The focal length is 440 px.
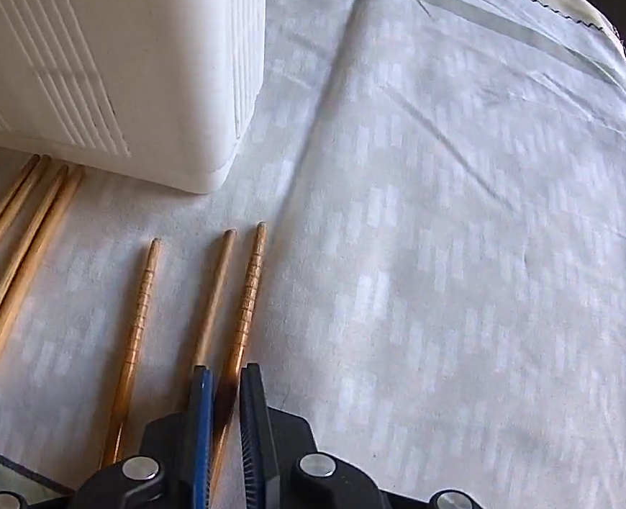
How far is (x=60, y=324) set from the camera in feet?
0.42

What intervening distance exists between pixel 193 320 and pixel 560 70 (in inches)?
9.72

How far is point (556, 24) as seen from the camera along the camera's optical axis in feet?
0.81

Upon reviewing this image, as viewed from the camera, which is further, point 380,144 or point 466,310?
point 380,144

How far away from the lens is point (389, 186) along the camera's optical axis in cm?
16.5

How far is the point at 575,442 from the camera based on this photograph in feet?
0.45

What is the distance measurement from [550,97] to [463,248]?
12.3 centimetres

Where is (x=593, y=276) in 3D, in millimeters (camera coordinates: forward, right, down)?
(165, 124, 8)

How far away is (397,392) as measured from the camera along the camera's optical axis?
5.33 inches

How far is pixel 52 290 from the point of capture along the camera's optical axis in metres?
0.13

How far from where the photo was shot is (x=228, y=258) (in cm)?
14.5

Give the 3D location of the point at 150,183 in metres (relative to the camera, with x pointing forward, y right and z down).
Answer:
(0.153, -0.059, -0.027)

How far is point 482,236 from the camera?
0.16 m

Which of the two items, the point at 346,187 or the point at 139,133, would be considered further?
the point at 346,187

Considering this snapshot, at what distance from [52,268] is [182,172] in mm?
57

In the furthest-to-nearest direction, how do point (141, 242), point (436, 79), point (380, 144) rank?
1. point (436, 79)
2. point (380, 144)
3. point (141, 242)

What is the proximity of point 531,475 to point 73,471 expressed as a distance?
0.505ft

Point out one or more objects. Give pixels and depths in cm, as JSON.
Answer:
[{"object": "ridged chopstick", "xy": [243, 296], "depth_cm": 13.9}, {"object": "counter", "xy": [473, 232], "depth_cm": 16.4}]
